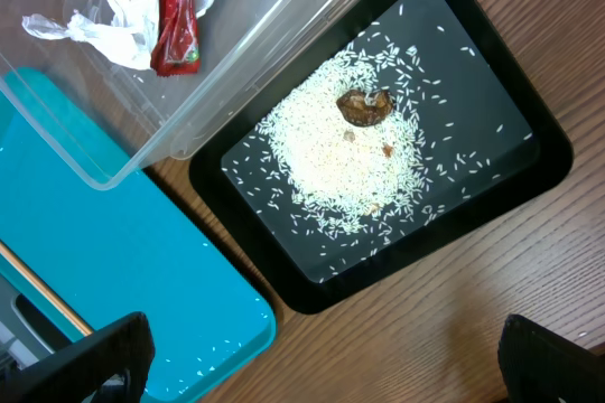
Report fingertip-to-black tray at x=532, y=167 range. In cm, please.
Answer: 26.1 centimetres.
